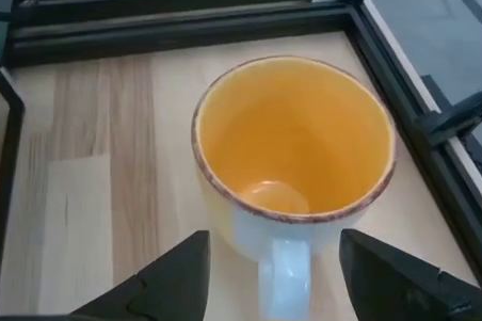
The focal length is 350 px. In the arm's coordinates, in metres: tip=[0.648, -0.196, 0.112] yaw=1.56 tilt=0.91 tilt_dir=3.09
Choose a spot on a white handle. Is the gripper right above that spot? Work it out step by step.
White handle: at (286, 276)
Going straight down, the gripper lands at: (261, 279)
Gap right in the picture ≈ 0.009 m
Gap up in the picture ≈ -0.001 m
Picture right, in the arm's axes = (cos(yaw), sin(yaw)) = (cos(1.56), sin(1.56)) = (0.011, 1.000)
Picture up, in the arm's axes = (-sin(yaw), cos(yaw)) = (-1.000, 0.011)
Move = gap right * picture right + gap up * picture up = 0.009 * (0.011, 1.000) + (-0.001) * (-1.000, 0.011) = (0.001, 0.009) m
New position = tip + move = (0.648, -0.196) + (0.001, 0.009) = (0.649, -0.187) m
Length of the move = sqrt(0.001^2 + 0.009^2) = 0.009 m
Lined up (within 0.02 m)? 0.009 < 0.02, so yes
